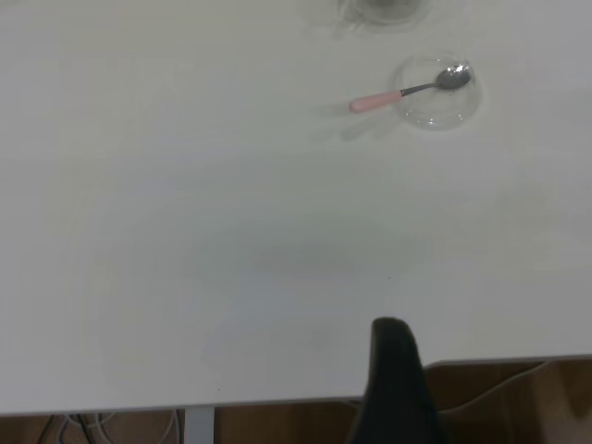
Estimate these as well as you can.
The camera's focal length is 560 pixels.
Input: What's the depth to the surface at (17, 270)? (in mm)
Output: 499 millimetres.
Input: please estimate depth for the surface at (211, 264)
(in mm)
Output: 499 millimetres.
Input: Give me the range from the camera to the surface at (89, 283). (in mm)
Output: 494 millimetres.
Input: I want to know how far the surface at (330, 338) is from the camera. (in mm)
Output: 470 millimetres.
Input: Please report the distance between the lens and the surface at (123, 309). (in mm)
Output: 484 millimetres.
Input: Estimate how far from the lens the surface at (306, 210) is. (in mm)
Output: 520 millimetres.
